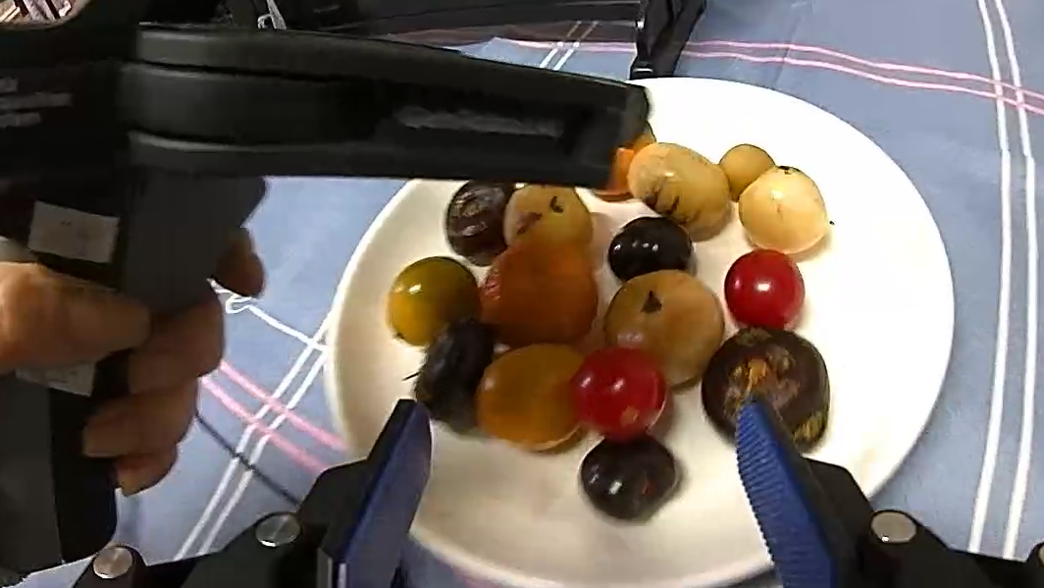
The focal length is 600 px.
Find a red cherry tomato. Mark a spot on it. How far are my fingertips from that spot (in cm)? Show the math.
Where the fingertips would meet: at (592, 422), depth: about 12.9 cm
Red cherry tomato: at (620, 391), depth: about 18.2 cm
Ahead = object depth - fingertip depth = 18.2 - 12.9 = 5.3 cm
Right of the fingertips: about 0.9 cm
Down from the fingertips: about 0.5 cm
Total distance = sqrt(ahead^2 + right^2 + down^2) = sqrt(5.3^2 + 0.9^2 + 0.5^2) = 5.4 cm
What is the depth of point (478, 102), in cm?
9.7
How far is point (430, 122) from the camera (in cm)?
9.3
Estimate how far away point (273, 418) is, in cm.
26.1
